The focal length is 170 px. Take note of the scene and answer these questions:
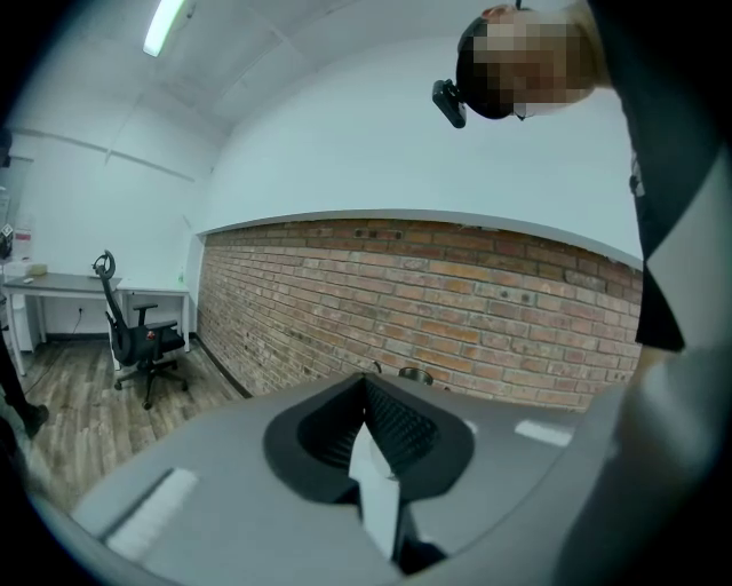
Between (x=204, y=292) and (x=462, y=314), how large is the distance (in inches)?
96.00

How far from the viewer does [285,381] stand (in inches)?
36.83

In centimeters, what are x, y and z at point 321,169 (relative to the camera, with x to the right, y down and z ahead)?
(-19.9, -58.0, 71.1)

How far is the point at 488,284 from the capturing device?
54.6cm

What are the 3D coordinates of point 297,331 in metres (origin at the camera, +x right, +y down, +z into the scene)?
(-0.361, 0.217, 0.901)

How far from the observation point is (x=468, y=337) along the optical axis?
1.858 feet

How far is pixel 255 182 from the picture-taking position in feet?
3.19

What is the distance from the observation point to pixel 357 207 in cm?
62.3

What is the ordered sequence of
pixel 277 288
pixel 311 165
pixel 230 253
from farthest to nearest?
pixel 230 253
pixel 277 288
pixel 311 165

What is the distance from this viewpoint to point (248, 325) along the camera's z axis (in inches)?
43.86

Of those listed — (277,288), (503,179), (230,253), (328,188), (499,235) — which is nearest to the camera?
(503,179)

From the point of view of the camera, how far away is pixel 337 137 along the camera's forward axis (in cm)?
68.6

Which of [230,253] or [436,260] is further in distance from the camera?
[230,253]

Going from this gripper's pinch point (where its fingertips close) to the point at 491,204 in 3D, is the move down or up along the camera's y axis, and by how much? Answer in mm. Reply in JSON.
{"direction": "up", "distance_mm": 324}

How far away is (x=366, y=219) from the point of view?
0.76 metres

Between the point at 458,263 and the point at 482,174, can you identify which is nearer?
the point at 482,174

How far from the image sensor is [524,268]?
48.9 centimetres

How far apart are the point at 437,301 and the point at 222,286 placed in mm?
1754

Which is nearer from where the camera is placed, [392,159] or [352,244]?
[392,159]

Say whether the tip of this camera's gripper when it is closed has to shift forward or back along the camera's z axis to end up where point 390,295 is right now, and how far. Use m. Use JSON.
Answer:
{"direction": "forward", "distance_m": 0.590}

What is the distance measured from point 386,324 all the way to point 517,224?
0.60 meters

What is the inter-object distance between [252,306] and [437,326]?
1175 mm

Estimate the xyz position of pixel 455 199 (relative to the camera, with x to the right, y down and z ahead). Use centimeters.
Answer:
(29.3, -29.5, 47.7)

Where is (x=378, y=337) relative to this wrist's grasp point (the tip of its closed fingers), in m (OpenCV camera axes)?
(0.051, 0.138, 0.603)

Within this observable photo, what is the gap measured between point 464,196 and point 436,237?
7.67 inches

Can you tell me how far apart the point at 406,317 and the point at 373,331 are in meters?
0.15

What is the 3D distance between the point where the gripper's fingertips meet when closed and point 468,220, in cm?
60.9
